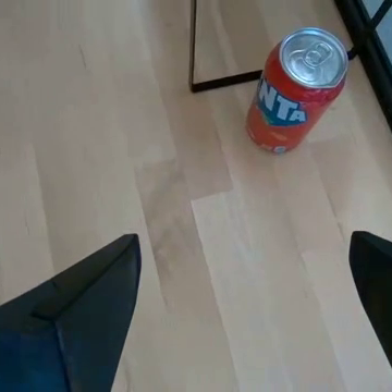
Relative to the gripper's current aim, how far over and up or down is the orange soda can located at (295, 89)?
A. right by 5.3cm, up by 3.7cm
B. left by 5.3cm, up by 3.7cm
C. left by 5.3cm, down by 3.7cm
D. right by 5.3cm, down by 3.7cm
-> A
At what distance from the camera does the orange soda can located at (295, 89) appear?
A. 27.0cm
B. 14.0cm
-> A
